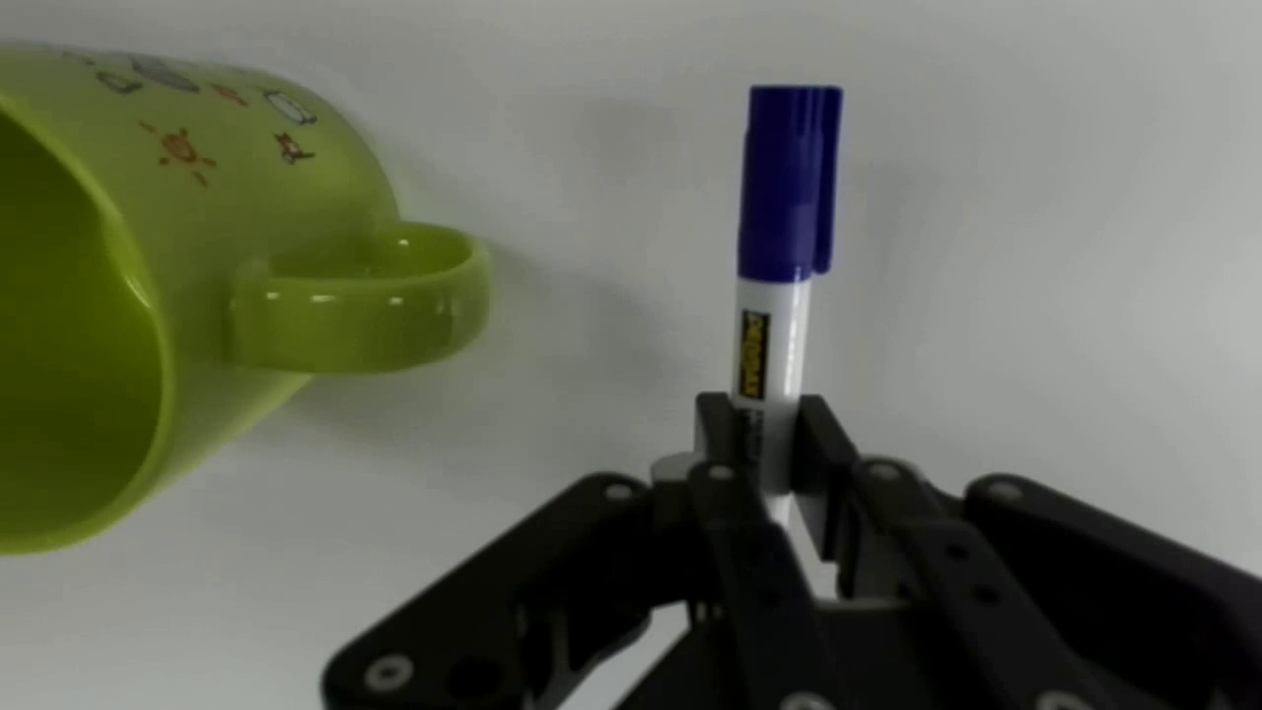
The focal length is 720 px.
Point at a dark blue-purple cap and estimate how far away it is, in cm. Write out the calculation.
Pixel: (795, 111)
Edge pixels: (782, 281), (796, 86)
Size in pixels = √((796 - 782)² + (281 - 86)²) = 196 px
Actual size ≈ 3.7 cm
Depth = focal length × actual size / size in pixels = 720 × 3.7 / 196 = 13.6 cm
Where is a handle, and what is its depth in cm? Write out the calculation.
Pixel: (361, 304)
Edge pixels: (232, 301), (489, 293)
Size in pixels = √((489 - 232)² + (301 - 293)²) = 257 px
Actual size ≈ 4.5 cm
Depth = focal length × actual size / size in pixels = 720 × 4.5 / 257 = 12.6 cm
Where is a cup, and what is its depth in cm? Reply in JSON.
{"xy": [221, 272], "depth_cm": 11.8}
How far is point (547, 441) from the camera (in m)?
0.216
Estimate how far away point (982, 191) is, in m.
0.183
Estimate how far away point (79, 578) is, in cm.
24.7
